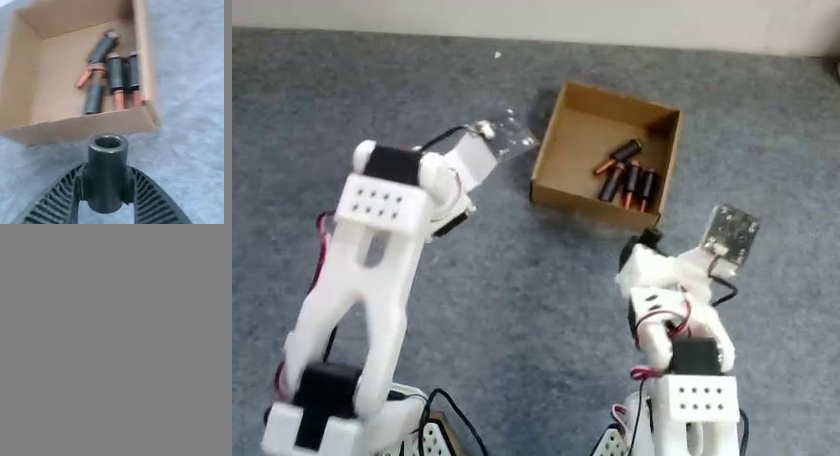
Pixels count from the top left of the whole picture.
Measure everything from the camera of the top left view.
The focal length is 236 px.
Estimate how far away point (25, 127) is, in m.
0.206
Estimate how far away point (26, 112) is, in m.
0.263
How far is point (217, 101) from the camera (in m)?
0.206
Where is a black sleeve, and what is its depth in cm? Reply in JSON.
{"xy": [104, 167], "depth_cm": 10.8}
